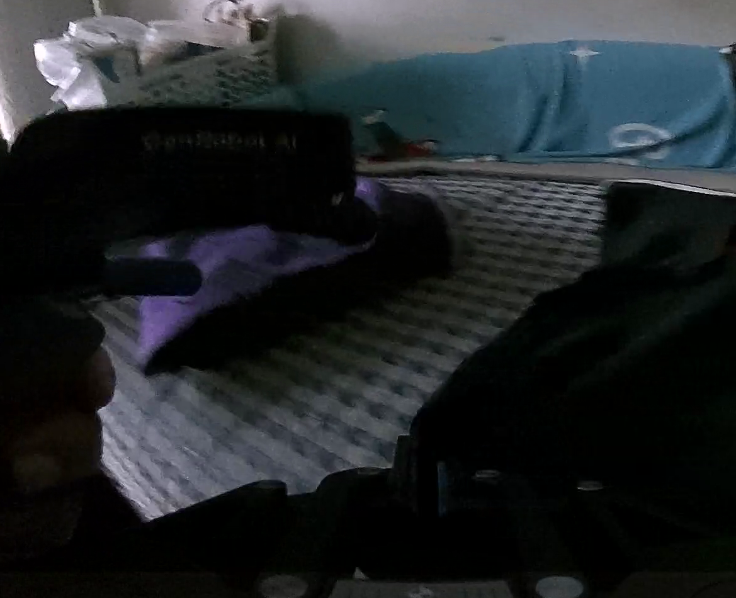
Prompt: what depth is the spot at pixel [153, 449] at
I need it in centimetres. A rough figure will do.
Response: The distance between the lens and the spot at pixel [153, 449] is 30 centimetres.

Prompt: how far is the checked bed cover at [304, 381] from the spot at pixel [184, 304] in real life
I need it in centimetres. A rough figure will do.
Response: The distance of the spot at pixel [184, 304] from the checked bed cover at [304, 381] is about 10 centimetres.

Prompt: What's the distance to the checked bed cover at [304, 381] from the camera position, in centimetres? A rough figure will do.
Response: Along the camera's viewing axis, the checked bed cover at [304, 381] is 31 centimetres out.

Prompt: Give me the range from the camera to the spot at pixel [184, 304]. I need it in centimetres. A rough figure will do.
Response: The camera is separated from the spot at pixel [184, 304] by 33 centimetres.

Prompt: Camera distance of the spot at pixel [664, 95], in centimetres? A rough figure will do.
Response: The photo places the spot at pixel [664, 95] at a depth of 43 centimetres.

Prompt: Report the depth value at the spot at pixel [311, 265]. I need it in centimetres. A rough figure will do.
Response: The range from the camera to the spot at pixel [311, 265] is 33 centimetres.

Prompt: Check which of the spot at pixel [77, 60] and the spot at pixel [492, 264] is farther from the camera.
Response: Out of the spot at pixel [77, 60] and the spot at pixel [492, 264], the one further from the camera is the spot at pixel [77, 60].

